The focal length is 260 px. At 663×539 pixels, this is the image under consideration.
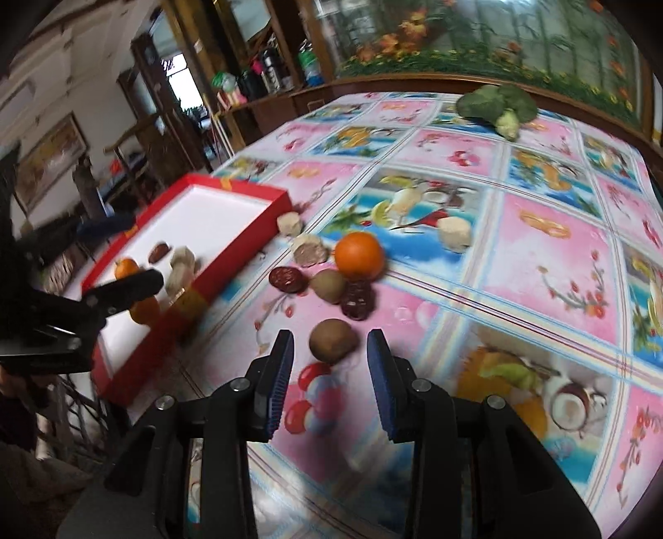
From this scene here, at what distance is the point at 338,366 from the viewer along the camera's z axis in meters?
0.142

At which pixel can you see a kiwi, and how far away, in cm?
(333, 341), 13.5 cm

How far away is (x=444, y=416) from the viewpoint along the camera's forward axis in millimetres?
60

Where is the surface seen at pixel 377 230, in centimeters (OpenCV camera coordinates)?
(4.1, -3.6, 21.0)

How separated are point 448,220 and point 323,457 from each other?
0.177 metres

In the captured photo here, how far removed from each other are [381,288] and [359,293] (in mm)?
23

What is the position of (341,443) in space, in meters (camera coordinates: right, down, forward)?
(0.007, 0.088, 0.111)

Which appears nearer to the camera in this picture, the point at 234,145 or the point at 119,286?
the point at 119,286

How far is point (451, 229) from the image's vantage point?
6.55 inches

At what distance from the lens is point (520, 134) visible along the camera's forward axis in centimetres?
27.7

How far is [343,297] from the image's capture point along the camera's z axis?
0.159 metres

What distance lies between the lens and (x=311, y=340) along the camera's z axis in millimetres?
143

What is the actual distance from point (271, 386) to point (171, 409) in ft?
0.116

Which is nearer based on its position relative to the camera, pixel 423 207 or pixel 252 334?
pixel 252 334

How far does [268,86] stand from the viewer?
1424mm

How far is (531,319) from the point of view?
0.398ft

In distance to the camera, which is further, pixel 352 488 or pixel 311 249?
pixel 311 249

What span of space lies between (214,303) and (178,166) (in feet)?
3.856
